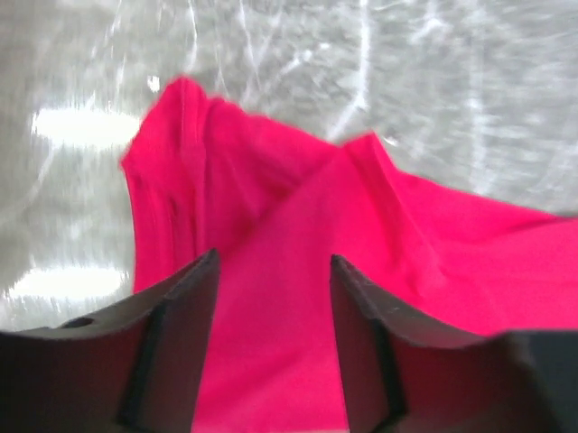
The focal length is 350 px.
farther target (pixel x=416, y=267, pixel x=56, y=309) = pixel x=416, y=267
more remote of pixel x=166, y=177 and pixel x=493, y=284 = pixel x=493, y=284
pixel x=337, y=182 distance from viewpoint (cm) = 26
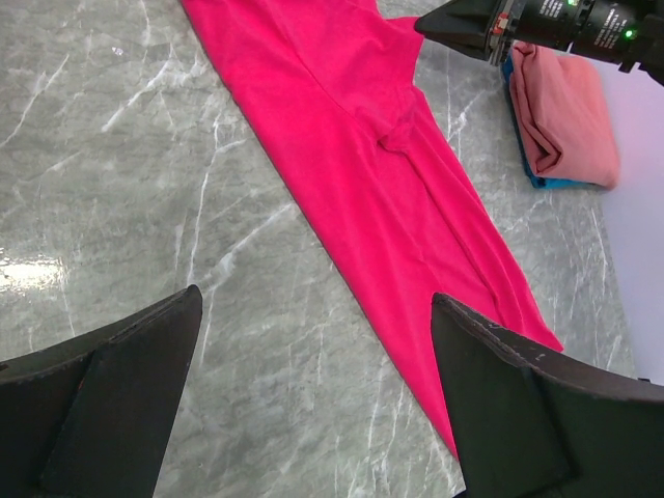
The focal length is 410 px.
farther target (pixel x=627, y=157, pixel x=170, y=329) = pixel x=627, y=157
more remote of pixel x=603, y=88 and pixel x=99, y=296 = pixel x=603, y=88
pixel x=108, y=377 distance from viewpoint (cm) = 9
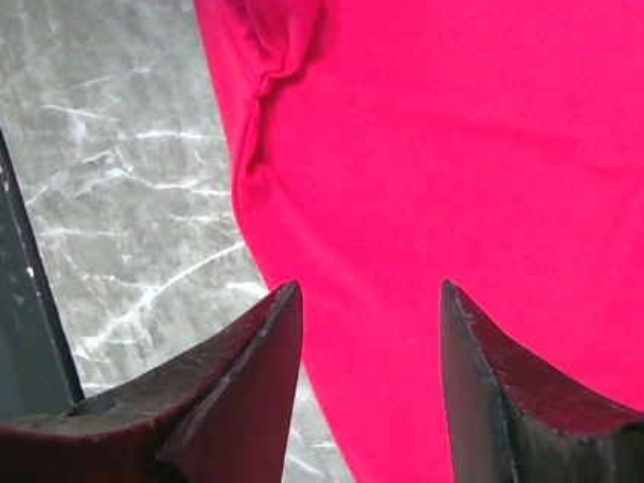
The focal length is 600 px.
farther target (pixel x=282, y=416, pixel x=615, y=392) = pixel x=615, y=392
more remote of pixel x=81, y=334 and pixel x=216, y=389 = pixel x=81, y=334
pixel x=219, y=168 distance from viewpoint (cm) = 33
